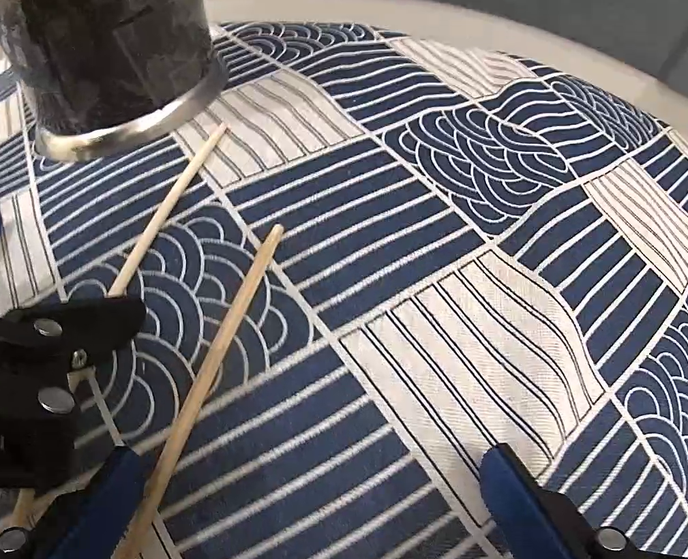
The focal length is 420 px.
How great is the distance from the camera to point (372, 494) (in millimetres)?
103

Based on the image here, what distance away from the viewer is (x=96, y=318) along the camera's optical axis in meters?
0.102

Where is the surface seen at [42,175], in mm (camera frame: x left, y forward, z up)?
(149, 169, 59)

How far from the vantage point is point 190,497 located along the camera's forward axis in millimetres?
99

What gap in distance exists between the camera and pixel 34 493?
92 millimetres

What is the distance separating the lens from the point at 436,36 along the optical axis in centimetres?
26.0

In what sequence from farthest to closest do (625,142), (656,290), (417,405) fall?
1. (625,142)
2. (656,290)
3. (417,405)

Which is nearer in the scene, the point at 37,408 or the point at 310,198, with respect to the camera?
the point at 37,408

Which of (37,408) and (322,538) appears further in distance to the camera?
(322,538)

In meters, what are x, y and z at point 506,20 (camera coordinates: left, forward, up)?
(-0.135, 0.276, 0.214)

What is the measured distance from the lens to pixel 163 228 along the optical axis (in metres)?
0.150

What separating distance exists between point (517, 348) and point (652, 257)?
3.99 inches

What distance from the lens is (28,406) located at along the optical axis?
0.064 m

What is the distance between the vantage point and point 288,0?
289 millimetres

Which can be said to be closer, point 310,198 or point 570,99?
point 310,198

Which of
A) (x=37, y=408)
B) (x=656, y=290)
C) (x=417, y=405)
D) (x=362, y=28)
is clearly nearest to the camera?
(x=37, y=408)

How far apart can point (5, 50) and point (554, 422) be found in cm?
27.7

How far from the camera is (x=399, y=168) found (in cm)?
17.4

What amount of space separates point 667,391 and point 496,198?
0.350 feet

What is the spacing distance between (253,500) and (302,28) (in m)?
0.271

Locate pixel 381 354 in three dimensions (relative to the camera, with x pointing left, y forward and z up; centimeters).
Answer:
(-1.2, 12.7, -2.3)

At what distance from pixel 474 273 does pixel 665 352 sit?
9.1cm

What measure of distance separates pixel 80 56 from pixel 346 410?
177mm
